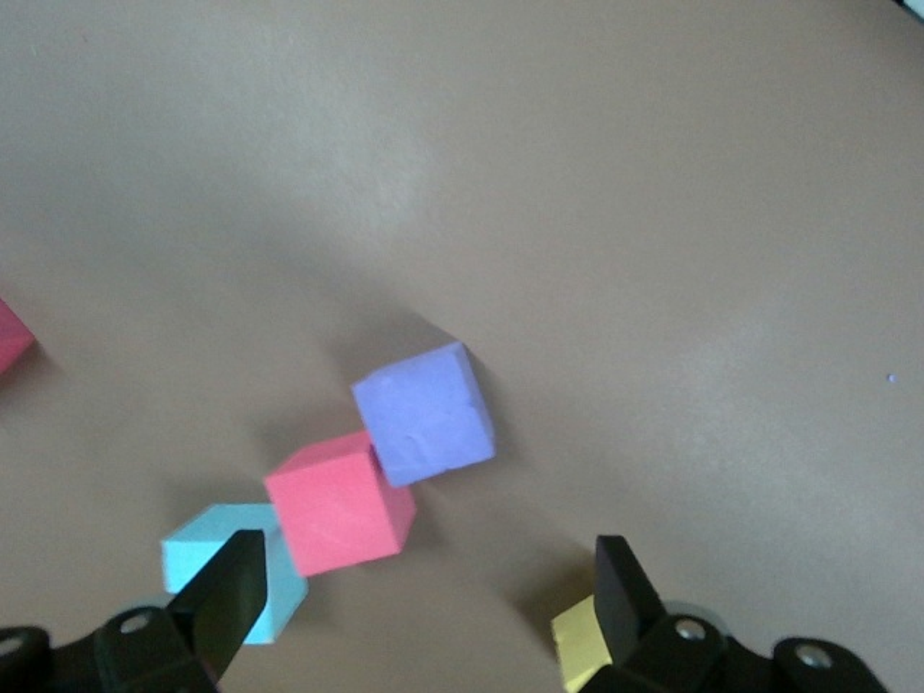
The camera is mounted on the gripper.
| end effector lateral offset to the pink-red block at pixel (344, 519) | 56 millimeters to the left |
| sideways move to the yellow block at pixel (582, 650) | 76 millimeters to the right |
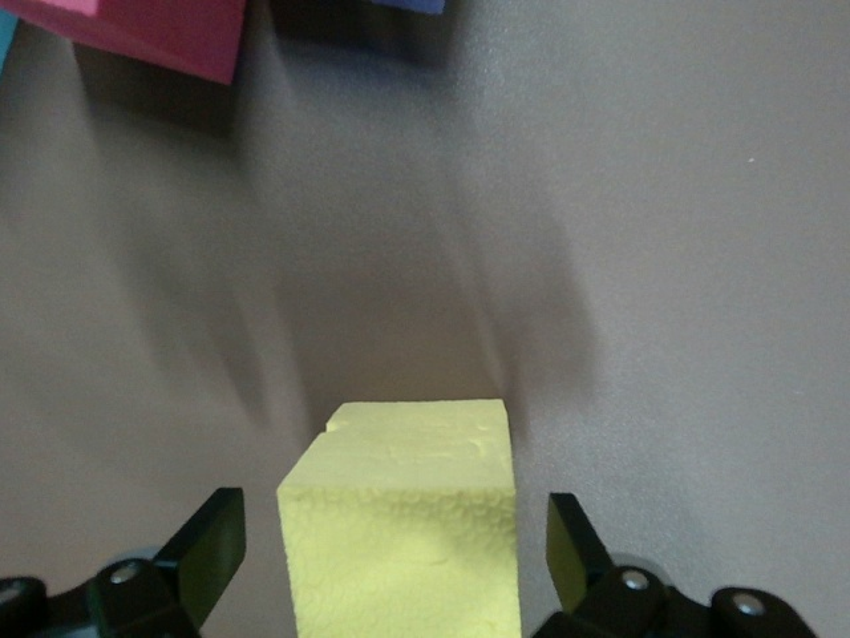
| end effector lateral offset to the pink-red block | 57 millimeters to the left |
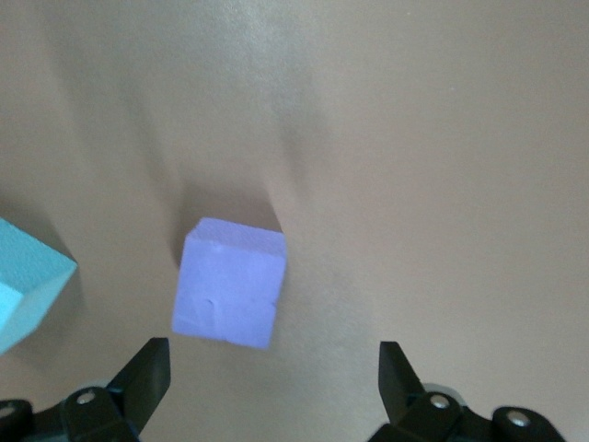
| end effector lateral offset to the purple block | 26 millimeters to the left |
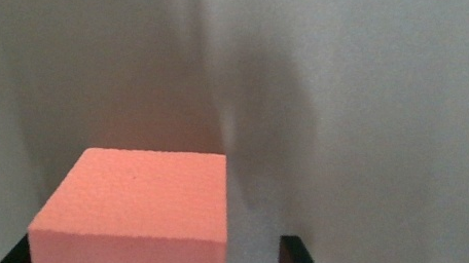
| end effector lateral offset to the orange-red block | 7 millimeters to the left |
